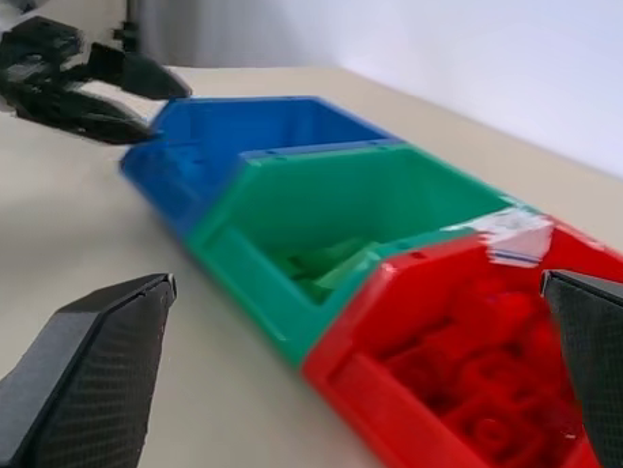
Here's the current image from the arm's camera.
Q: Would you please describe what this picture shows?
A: A blue, a green and a red plastic bin stand in a row on a pale surface, with red pieces in the red bin, green pieces in the green one, and dark gripper parts at the edges of the view.
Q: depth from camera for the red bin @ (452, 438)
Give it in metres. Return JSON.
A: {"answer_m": 0.201}
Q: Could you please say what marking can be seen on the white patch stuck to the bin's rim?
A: It has blue lines near its lower edge.
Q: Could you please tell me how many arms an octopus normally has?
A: An octopus normally has eight arms.
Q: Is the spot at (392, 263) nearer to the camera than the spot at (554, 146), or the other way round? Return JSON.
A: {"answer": "spot at (392, 263)"}
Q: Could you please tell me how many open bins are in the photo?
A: Three bins
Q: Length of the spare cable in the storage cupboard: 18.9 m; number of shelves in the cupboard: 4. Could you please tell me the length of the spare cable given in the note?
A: 18.9 m
